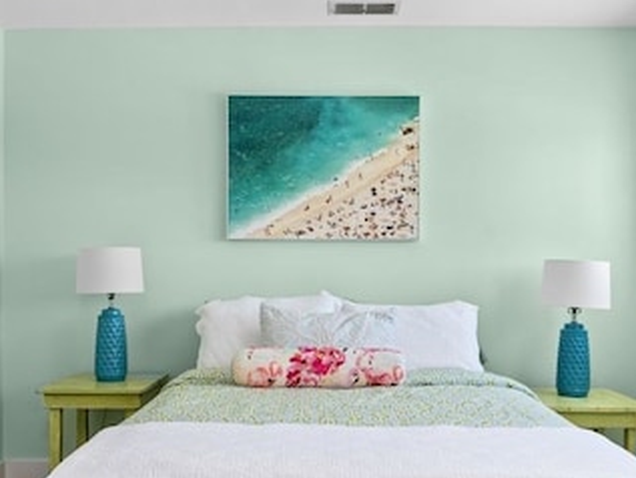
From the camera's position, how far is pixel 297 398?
276cm

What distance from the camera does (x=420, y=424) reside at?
2.35 metres

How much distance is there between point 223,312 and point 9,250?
129 cm

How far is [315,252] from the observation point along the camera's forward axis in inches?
154

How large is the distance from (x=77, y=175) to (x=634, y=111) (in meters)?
3.00

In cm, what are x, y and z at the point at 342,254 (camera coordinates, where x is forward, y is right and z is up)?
(392, 13, -8)

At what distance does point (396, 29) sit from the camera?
3.95 m

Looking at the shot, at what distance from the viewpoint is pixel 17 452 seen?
155 inches

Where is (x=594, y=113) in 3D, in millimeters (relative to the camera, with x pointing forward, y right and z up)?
(3942, 1471, 663)

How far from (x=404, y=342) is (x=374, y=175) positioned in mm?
952

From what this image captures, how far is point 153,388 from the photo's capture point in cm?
359

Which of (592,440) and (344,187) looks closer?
(592,440)

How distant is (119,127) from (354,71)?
130 centimetres

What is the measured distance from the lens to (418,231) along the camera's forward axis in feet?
12.8

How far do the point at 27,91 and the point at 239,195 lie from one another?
130 cm

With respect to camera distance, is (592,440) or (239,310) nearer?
(592,440)

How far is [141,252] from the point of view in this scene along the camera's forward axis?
12.8 ft

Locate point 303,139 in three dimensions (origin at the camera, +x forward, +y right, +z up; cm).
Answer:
(392, -7, 52)

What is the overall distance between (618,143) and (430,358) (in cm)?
160

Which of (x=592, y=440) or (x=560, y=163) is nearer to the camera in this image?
(x=592, y=440)

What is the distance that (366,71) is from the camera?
3.96 meters
